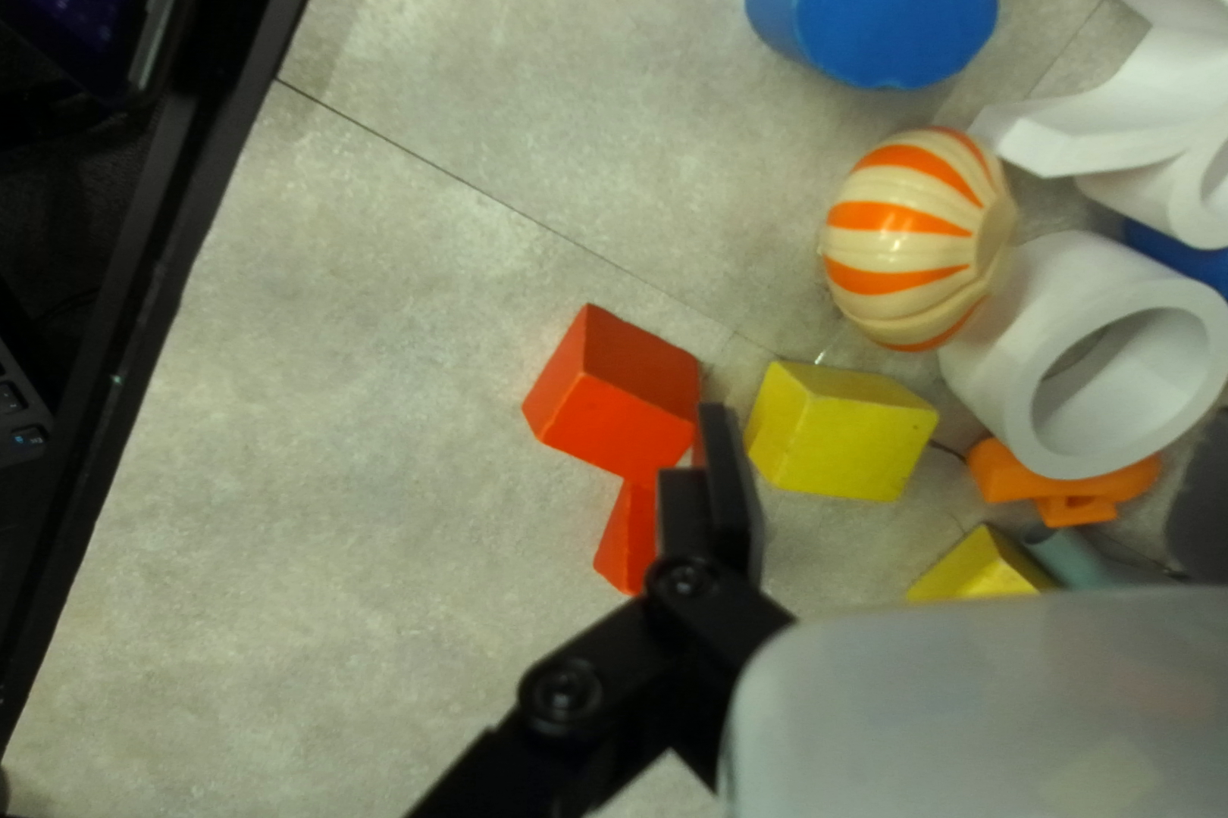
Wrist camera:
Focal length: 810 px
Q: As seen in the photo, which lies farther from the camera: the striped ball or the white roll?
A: white roll
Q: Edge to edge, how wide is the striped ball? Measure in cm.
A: 4.4
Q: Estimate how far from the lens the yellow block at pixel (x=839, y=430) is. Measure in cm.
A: 22.7
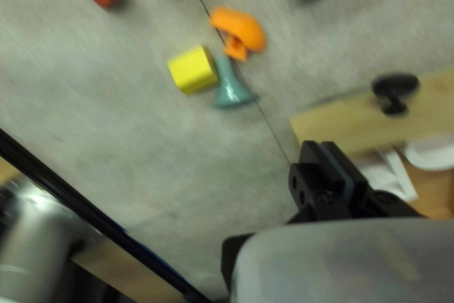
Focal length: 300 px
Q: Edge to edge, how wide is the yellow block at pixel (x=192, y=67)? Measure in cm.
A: 4.3
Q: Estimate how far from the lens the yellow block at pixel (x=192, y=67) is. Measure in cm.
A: 30.5
